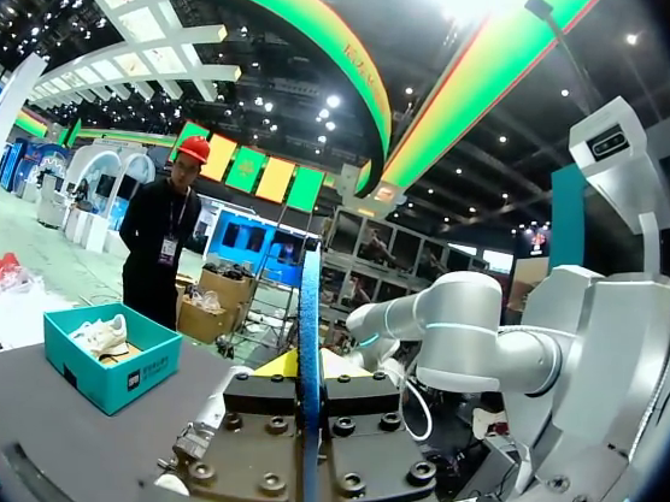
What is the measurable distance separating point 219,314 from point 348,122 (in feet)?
17.11

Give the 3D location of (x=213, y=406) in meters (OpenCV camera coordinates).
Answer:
(-0.228, 0.297, 0.381)

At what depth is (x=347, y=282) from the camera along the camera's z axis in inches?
92.19

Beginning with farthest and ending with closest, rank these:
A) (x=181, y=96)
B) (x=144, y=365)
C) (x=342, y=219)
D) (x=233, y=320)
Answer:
(x=181, y=96)
(x=233, y=320)
(x=342, y=219)
(x=144, y=365)

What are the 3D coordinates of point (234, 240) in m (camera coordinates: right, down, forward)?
(-2.520, -0.283, 6.066)

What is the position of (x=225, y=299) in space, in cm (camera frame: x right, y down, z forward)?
(-136.6, 60.3, 296.3)

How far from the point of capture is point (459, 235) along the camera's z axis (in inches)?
294.14

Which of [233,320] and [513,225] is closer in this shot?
[233,320]

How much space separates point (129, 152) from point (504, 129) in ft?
27.67

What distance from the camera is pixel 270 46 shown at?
3853mm

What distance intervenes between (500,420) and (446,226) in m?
6.85

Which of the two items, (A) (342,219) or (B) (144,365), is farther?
(A) (342,219)

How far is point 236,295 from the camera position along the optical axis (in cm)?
304.0

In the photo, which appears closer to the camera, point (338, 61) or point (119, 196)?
point (338, 61)

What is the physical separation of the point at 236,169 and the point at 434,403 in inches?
279.91

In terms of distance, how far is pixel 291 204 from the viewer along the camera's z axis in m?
6.83

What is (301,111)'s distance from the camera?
224.74 inches

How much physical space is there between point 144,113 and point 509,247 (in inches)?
496.44

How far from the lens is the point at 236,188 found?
21.634 feet

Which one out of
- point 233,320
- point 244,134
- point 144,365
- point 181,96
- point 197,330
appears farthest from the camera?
point 244,134

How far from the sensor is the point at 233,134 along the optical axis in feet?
21.95

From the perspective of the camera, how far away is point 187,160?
43.19 inches

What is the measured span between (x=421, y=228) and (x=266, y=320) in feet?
18.26
